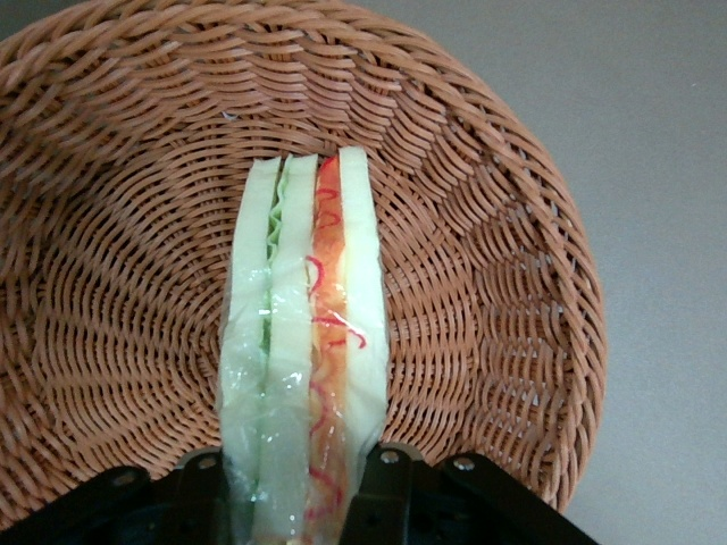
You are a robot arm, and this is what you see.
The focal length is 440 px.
farthest of the sandwich at [301, 319] and pixel [193, 124] = pixel [193, 124]
real distance the basket at [115, 285] to the sandwich at [301, 319] = 5.0 inches
more distant of the basket at [115, 285] / pixel [331, 421] = the basket at [115, 285]
